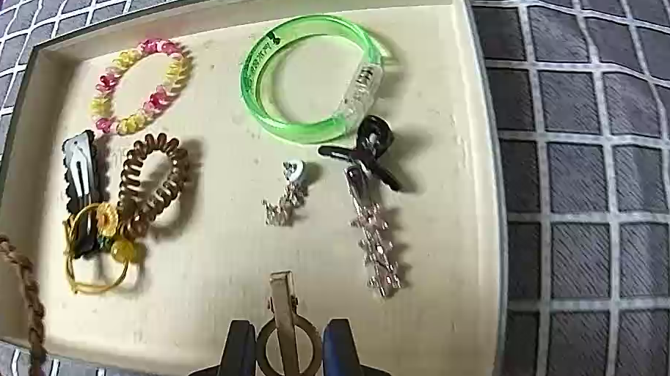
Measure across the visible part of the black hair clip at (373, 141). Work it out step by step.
True size ≈ 2.5 cm
Opposite edges: (361, 166), (384, 121)
Apparent size = √((384 − 361)² + (166 − 121)²) = 51 px
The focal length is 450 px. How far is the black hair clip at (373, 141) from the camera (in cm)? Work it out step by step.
Depth = focal length × true size / apparent size = 450 × 2.5 / 51 = 22.1 cm
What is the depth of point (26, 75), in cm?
27.5
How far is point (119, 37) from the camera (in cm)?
27.5
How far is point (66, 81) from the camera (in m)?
0.301
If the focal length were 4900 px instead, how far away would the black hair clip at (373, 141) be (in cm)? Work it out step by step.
Depth = focal length × true size / apparent size = 4900 × 2.5 / 51 = 240.2 cm
